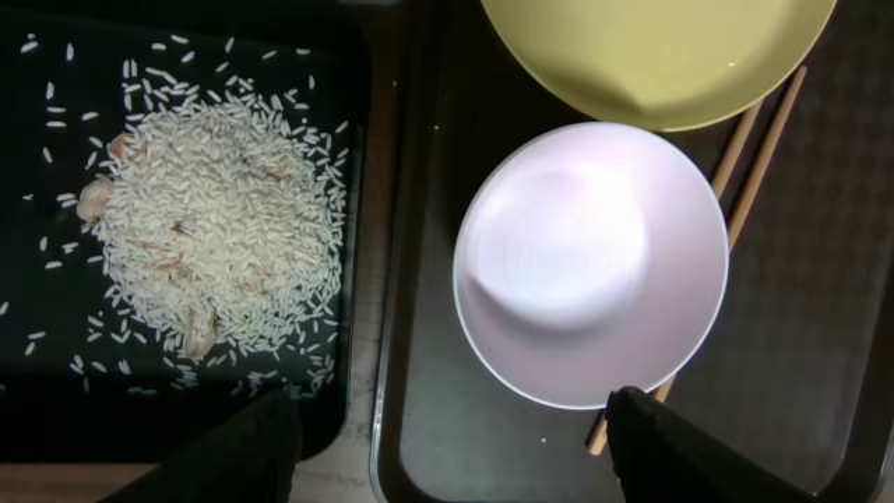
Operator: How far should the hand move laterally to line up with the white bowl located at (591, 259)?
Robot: 7.3 cm to the right
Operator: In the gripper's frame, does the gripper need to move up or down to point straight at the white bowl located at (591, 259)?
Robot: down
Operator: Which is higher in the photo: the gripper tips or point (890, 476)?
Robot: the gripper tips
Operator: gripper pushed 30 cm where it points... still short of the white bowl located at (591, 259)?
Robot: no
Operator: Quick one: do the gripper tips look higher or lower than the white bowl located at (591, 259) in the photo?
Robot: lower
